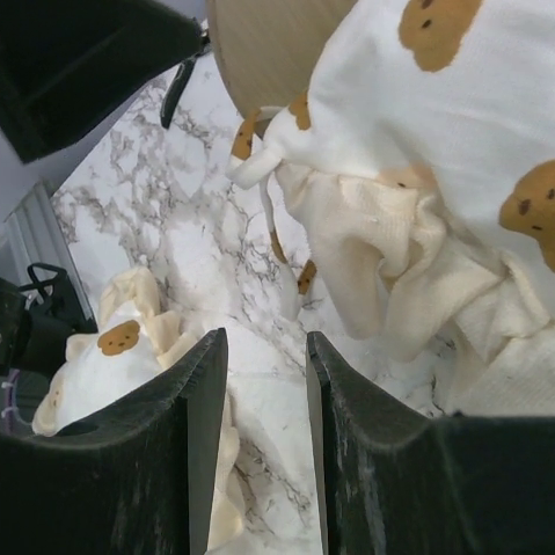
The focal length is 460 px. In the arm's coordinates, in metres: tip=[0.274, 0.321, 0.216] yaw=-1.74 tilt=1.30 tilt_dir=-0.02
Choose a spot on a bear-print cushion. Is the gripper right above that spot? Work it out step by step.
Bear-print cushion: pixel (511, 139)
Spot straight below the gripper: (416, 407)
Offset right in the picture ≈ 0.085 m
Offset up in the picture ≈ 0.057 m
Picture right, in the arm's axes = (cos(yaw), sin(yaw)) = (cos(-1.74), sin(-1.74)) = (-0.168, -0.986)
Picture up, in the arm's axes = (-sin(yaw), cos(yaw)) = (0.986, -0.168)
Move = offset right × picture right + offset up × picture up = 0.085 × (-0.168, -0.986) + 0.057 × (0.986, -0.168) = (0.042, -0.093) m
Target = tip + move = (0.274, 0.321) + (0.042, -0.093) = (0.316, 0.228) m
Length of the move = √(0.042² + (-0.093)²) = 0.102 m
Lined up (within 0.02 m)? 0.102 ≥ 0.02, so no
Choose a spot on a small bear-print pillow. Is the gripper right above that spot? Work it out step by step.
Small bear-print pillow: pixel (106, 348)
Spot straight below the gripper: (416, 407)
Offset right in the picture ≈ -0.250 m
Offset up in the picture ≈ 0.063 m
Picture right, in the arm's axes = (cos(yaw), sin(yaw)) = (cos(-1.74), sin(-1.74)) = (-0.168, -0.986)
Picture up, in the arm's axes = (-sin(yaw), cos(yaw)) = (0.986, -0.168)
Move = offset right × picture right + offset up × picture up = -0.250 × (-0.168, -0.986) + 0.063 × (0.986, -0.168) = (0.104, 0.236) m
Target = tip + move = (0.274, 0.321) + (0.104, 0.236) = (0.378, 0.557) m
Length of the move = √(0.104² + 0.236²) = 0.258 m
Lined up (within 0.02 m)? 0.258 ≥ 0.02, so no
